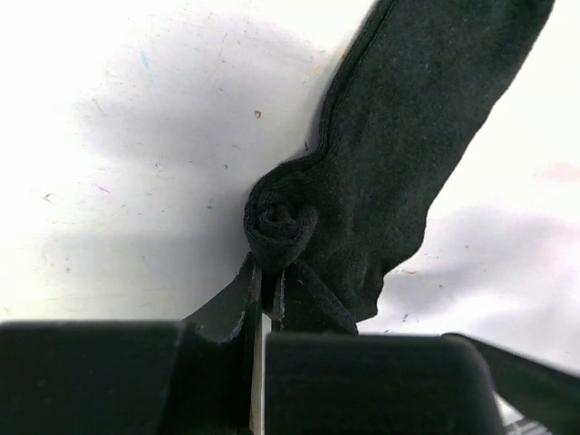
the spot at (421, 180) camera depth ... 183 millimetres
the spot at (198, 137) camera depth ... 127 millimetres
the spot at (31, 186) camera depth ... 109 millimetres
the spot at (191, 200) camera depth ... 134 millimetres
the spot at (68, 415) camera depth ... 29 millimetres
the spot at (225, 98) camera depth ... 126 millimetres
